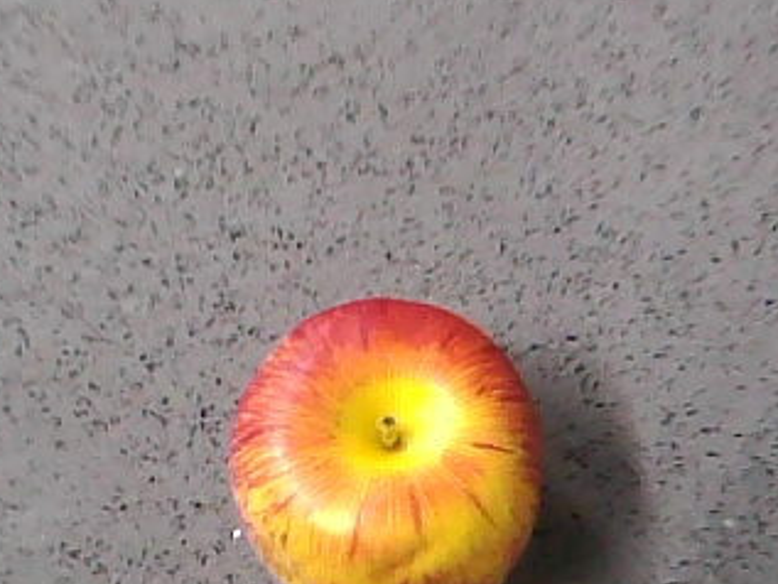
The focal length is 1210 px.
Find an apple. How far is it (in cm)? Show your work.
Location: (389, 464)
Edges: (229, 464), (541, 464)
Apparent span = 541 - 229 = 312 px
Real span ≈ 6.9 cm
Distance = focal length * real span / apparent span = 1210 * 6.9 / 312 = 26.8 cm
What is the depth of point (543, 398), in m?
0.332
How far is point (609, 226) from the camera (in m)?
0.356
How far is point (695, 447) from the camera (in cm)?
32.4
